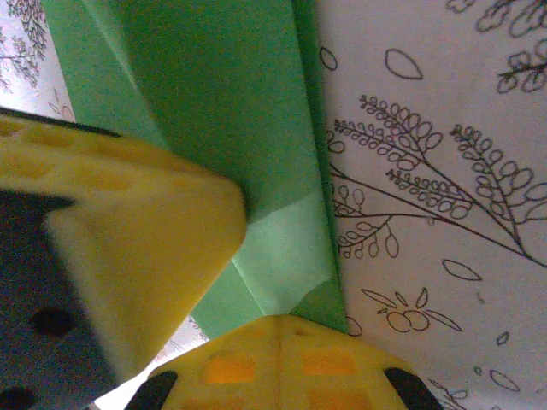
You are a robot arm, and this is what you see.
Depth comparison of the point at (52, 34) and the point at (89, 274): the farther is the point at (52, 34).
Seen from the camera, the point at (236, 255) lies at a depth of 8.8 cm.
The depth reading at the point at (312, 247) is 7.3 cm.
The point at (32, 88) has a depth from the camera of 13.0 cm.
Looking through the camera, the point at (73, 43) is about 9.7 cm away.
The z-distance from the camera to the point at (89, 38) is 9.2 cm.
